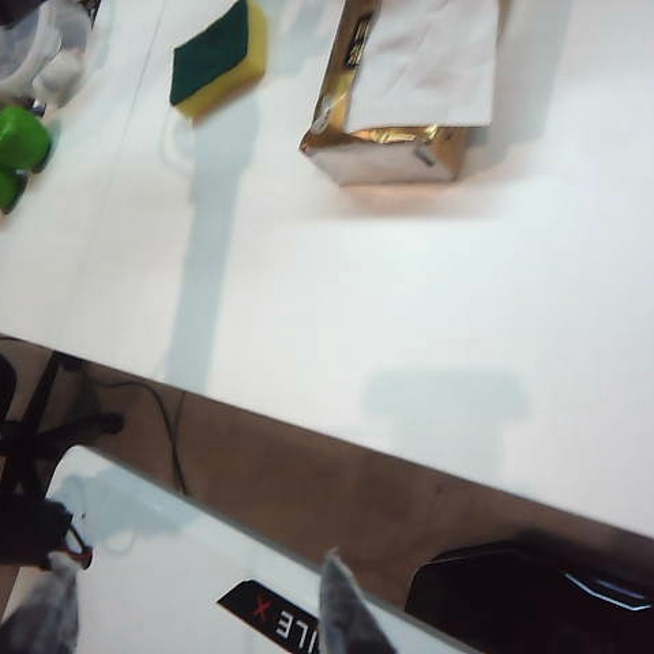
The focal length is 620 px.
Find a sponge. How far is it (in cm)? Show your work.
Pixel: (222, 60)
Edges: (170, 98), (266, 25)
Span in the image = √((266 - 170)² + (98 - 25)²) = 121 px
Real span ≈ 11.6 cm
Distance from the camera = focal length × real span / span in the image = 620 × 11.6 / 121 = 59.4 cm
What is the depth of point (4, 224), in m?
0.920
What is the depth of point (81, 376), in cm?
225.0
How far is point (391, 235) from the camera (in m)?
0.422
